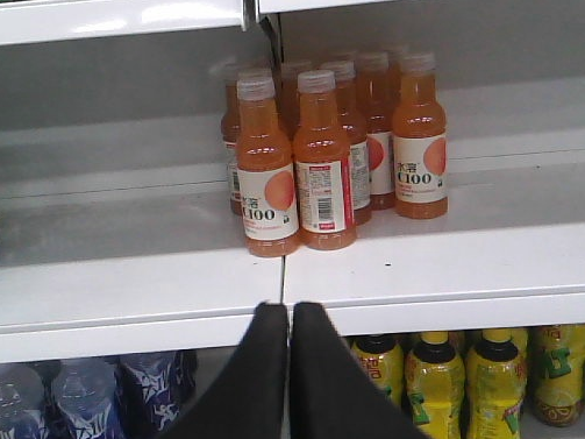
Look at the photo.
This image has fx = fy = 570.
Is point 137,59 in excess of 60 in from the lens?
No

Point 44,349 is how far from the camera (inches)? Tell me briefly.
Estimated at 22.4 in.

So how far is point 44,349 from point 277,433 (inches)? Answer in a sentence.
That's roughly 22.0 in.

Please give distance of point 400,309 from point 141,395. Use inches. Tell me briefly.
Looks like 15.7 in.

How far apart, point to point, are point 305,246 and point 343,381 (inches)? Tell me briefly.
Roughly 23.0 in in a straight line.

How far is point 343,381 from where the picture was taken (inches)? Tell me briefly.
Approximately 3.4 in.

Please identify which of point 305,246 and point 277,433 is nearest the camera. Tell me briefly.
Point 277,433.

What distance separates point 400,309 from the camera (inches)? Tell me briefly.
Estimated at 21.5 in.

